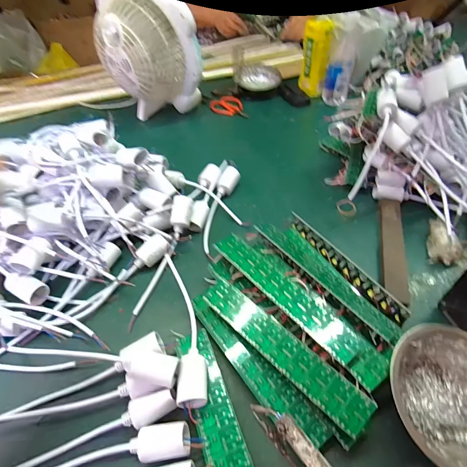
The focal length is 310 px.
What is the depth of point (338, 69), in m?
0.728
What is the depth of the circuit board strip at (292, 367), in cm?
32.5
